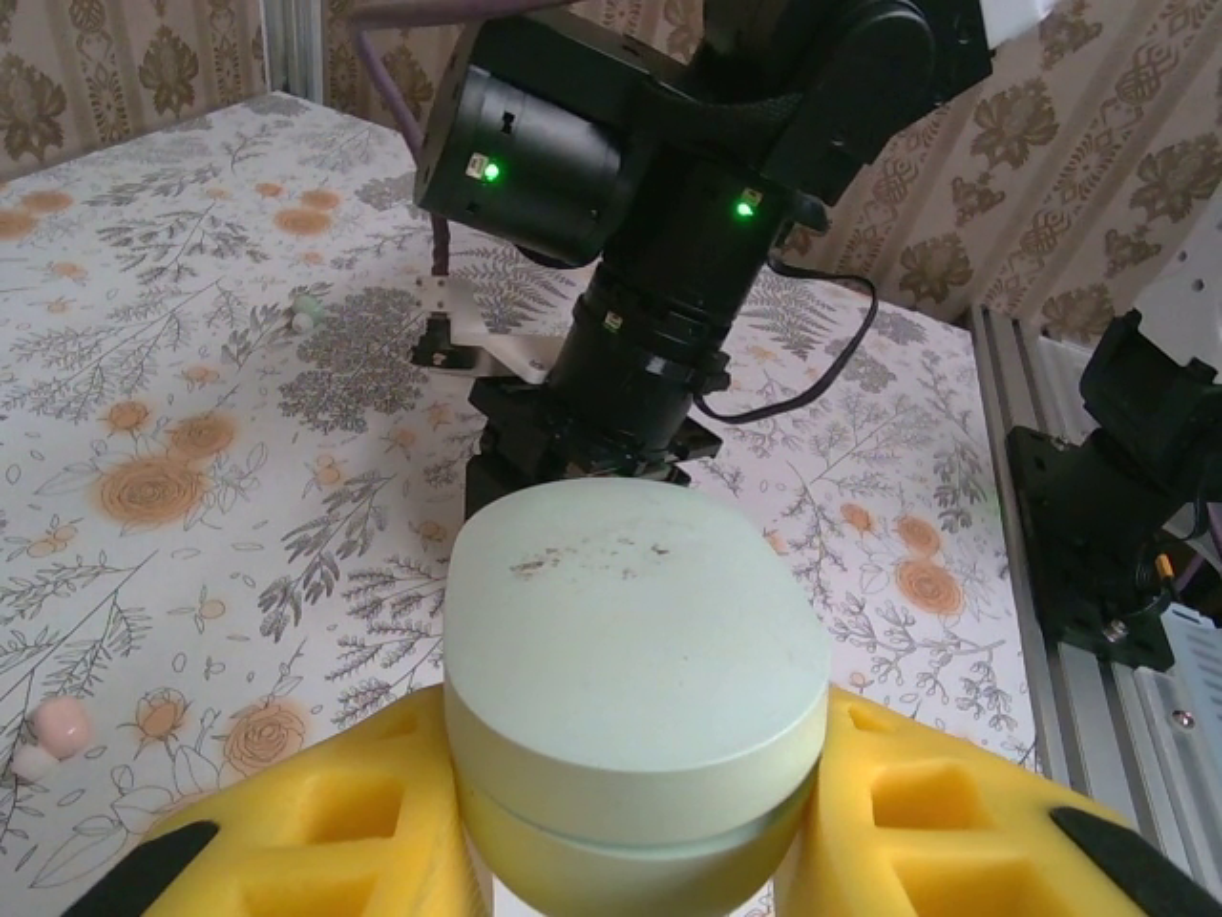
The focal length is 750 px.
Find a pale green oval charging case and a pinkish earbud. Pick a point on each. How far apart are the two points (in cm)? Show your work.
Pale green oval charging case: pixel (634, 677), depth ≈ 6.6 cm
Pinkish earbud: pixel (62, 723), depth ≈ 25.0 cm
Gap in the image plane ≈ 20.2 cm
Depth gap = 25.0 − 6.6 = 18.4 cm
Straight-line distance = √(gap in the image plane² + depth gap²) = √(20.2² + 18.4²) = 27.3 cm
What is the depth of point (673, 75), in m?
0.240
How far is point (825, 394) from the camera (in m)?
0.538
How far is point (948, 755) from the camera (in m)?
0.070
